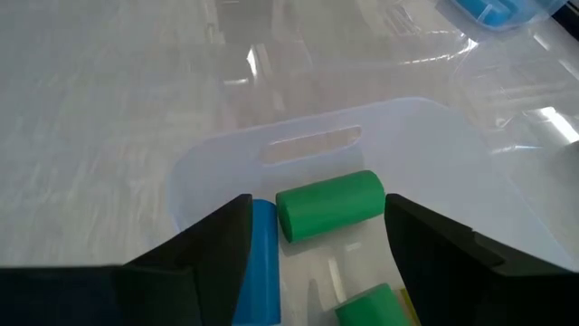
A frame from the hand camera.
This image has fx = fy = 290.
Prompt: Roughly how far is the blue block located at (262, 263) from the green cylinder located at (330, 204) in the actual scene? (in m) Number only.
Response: 0.050

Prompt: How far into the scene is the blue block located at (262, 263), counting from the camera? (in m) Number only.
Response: 0.146

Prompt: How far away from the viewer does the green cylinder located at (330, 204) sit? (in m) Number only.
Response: 0.167

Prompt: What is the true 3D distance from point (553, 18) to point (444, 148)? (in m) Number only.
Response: 0.293

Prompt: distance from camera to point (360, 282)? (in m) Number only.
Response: 0.179

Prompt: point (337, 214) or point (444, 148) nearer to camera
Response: point (337, 214)

